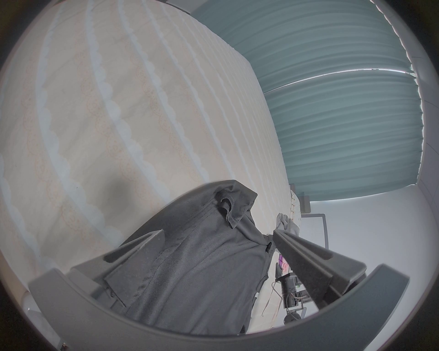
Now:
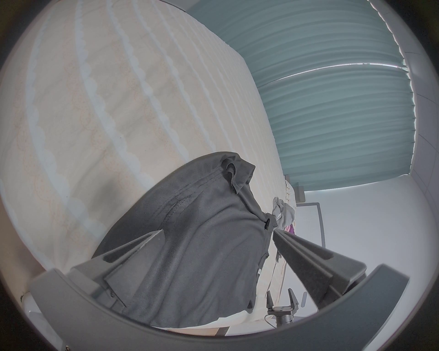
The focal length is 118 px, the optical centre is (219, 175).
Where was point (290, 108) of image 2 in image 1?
[297, 115]
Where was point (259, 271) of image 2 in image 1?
[256, 295]
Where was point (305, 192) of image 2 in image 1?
[311, 203]
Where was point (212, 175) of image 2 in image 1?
[201, 213]
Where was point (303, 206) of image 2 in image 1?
[308, 217]
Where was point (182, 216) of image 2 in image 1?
[162, 269]
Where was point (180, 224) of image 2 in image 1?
[159, 278]
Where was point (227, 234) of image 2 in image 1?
[220, 272]
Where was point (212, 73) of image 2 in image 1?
[209, 80]
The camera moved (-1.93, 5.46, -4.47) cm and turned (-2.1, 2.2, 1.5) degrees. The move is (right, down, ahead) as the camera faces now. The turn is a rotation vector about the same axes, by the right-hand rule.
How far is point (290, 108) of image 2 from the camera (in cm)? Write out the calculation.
Same point in image 1: (297, 115)
Lens distortion: too large to triangulate
Estimated depth ~ 119.0 cm
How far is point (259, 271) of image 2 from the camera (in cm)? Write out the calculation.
Same point in image 1: (256, 295)
Lens distortion: too large to triangulate
Estimated depth ~ 39.7 cm
